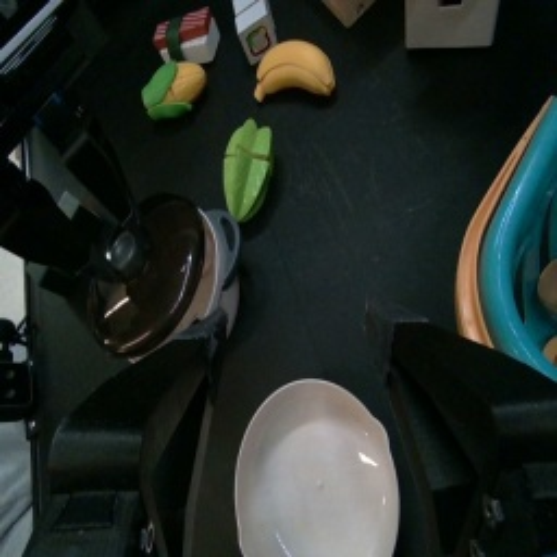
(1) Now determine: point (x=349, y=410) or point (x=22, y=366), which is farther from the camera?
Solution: point (x=22, y=366)
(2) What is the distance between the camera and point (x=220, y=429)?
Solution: 28.6 centimetres
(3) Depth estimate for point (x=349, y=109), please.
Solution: 31.7 centimetres
